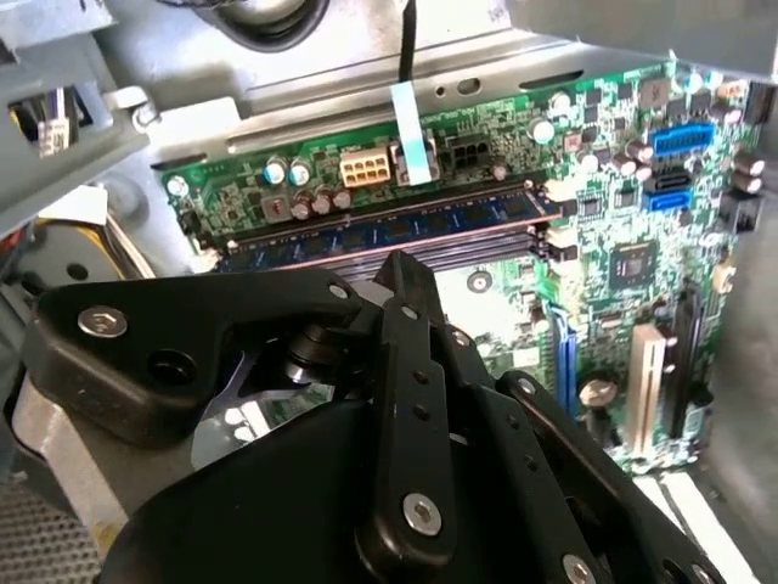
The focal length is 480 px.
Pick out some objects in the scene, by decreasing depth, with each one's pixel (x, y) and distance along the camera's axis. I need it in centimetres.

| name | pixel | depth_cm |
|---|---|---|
| blue RAM module | [564, 338] | 23.0 |
| green computer motherboard | [633, 194] | 20.4 |
| blue RAM module | [653, 201] | 20.1 |
| blue RAM module | [680, 140] | 18.8 |
| black cable | [71, 107] | 17.9 |
| black cable | [288, 32] | 17.9 |
| blue RAM module | [443, 228] | 17.8 |
| black cable | [407, 52] | 17.2 |
| black cable | [35, 106] | 16.2 |

